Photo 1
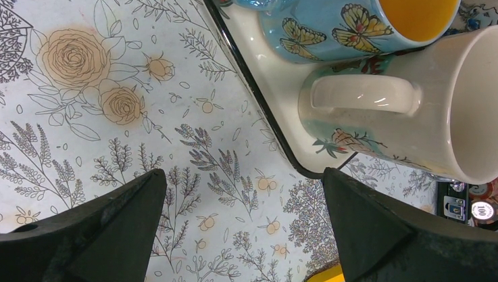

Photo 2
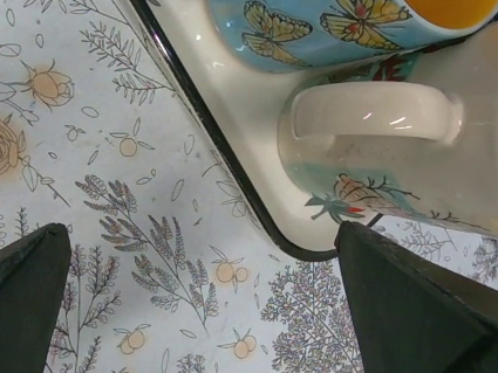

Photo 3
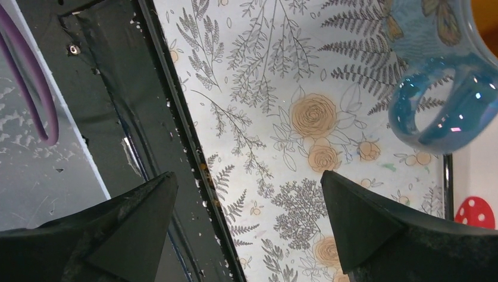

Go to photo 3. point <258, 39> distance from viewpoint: 21.5 centimetres
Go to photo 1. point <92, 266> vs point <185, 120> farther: Point <185, 120>
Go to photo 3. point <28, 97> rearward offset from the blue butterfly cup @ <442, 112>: 17.9 centimetres
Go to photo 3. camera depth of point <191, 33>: 22.7 centimetres
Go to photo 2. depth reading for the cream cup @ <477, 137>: 17.9 centimetres
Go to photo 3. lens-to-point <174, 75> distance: 24.3 centimetres
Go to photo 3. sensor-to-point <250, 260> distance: 29.5 centimetres
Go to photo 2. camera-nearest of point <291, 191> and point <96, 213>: Point <96, 213>
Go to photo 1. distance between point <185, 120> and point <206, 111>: 1.9 centimetres
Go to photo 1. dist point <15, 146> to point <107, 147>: 5.4 centimetres
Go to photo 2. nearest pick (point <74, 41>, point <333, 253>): Point <74, 41>
